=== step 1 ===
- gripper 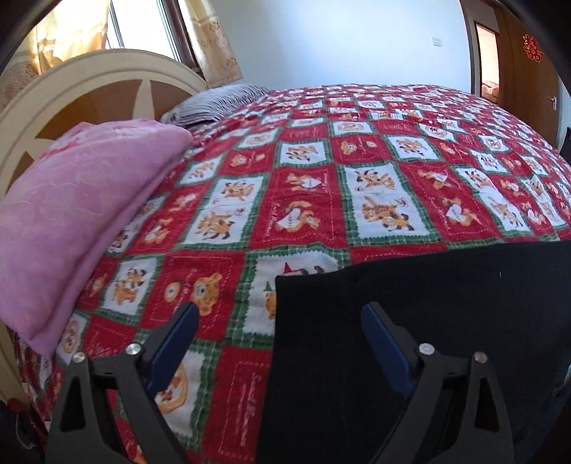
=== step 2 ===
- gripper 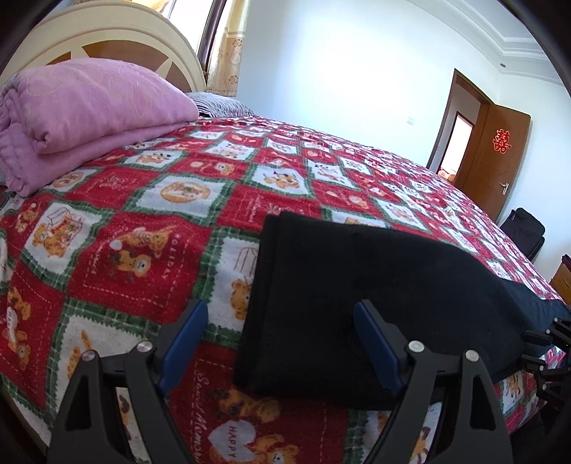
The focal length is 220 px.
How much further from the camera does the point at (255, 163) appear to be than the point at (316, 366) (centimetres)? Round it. About 23 centimeters.
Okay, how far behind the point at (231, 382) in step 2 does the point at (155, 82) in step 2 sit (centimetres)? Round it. About 23 centimeters.
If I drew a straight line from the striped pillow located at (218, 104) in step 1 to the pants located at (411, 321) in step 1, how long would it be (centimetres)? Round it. About 95 centimeters.
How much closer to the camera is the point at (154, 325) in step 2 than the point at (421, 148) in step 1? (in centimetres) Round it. 18 centimeters.
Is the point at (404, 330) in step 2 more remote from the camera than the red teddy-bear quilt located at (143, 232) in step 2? No.
